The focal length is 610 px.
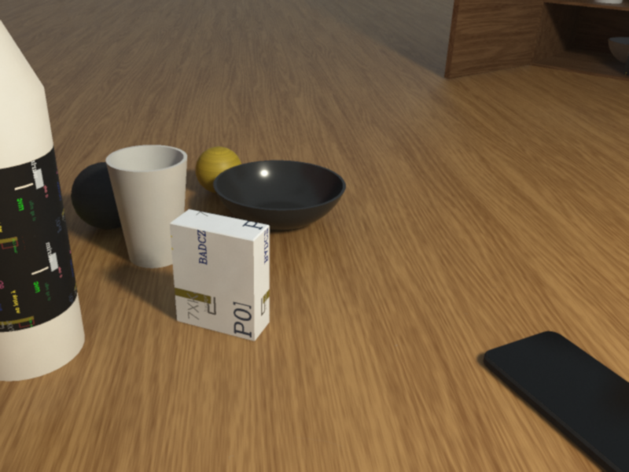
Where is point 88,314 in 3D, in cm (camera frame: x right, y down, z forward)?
(-17.9, 6.2, 48.6)

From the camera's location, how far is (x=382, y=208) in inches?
27.15

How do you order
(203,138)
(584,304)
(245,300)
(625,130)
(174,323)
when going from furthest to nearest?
(625,130) → (203,138) → (584,304) → (174,323) → (245,300)

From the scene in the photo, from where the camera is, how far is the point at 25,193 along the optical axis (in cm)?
36.7

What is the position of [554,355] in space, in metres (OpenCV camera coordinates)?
(0.175, 0.087, 0.446)

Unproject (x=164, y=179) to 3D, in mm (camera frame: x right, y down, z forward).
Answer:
(-125, -47, 512)

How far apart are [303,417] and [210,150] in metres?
0.378

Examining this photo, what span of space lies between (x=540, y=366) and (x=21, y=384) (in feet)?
1.172

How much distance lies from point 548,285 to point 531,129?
505 millimetres

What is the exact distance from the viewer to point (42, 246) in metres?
0.387

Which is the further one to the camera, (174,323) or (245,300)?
(174,323)

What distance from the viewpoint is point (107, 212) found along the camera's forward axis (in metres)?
0.583

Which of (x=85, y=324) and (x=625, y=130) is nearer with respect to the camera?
(x=85, y=324)

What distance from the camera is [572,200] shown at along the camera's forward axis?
28.65 inches

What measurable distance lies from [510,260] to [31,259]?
1.376 feet

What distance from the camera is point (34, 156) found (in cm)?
36.6

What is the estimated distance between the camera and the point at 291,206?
26.56 inches

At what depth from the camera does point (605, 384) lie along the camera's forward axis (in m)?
0.420

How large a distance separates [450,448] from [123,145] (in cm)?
64.0

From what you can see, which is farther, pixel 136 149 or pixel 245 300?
pixel 136 149

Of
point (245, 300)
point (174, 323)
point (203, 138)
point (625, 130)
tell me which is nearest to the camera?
point (245, 300)

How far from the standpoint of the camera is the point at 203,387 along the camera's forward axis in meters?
0.415

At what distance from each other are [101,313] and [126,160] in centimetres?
14.4
